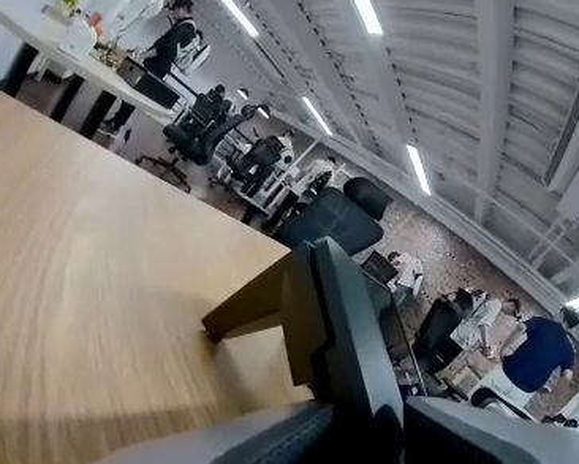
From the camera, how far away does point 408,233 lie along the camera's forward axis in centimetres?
386.3

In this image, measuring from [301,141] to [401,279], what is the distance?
3.532m

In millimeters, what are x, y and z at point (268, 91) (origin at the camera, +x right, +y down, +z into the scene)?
(-591, -3081, 5241)

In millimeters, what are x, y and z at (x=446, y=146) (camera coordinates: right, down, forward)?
(2156, -1360, 2950)

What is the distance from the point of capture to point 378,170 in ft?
14.446

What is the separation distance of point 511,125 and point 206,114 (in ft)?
13.441

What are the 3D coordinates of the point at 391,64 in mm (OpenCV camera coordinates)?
(1124, -2224, 2677)

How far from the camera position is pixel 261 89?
518.7 centimetres

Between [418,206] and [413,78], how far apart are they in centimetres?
223.5

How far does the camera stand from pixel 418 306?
3297 millimetres

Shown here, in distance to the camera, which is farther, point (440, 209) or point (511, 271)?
point (440, 209)

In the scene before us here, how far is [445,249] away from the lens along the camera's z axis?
3.456 m

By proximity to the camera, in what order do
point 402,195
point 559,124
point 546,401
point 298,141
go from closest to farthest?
point 559,124, point 546,401, point 402,195, point 298,141

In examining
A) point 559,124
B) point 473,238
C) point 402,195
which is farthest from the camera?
point 402,195

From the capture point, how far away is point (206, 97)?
3.839 m

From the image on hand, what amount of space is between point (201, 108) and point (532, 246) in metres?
5.498

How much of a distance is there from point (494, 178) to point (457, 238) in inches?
53.97

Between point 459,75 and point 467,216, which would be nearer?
point 459,75

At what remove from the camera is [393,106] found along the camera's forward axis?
123.59 inches

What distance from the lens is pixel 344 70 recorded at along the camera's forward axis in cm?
377.0

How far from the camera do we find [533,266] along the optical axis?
231.2 cm

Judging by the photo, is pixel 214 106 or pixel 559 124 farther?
pixel 214 106

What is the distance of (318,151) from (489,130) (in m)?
3.505
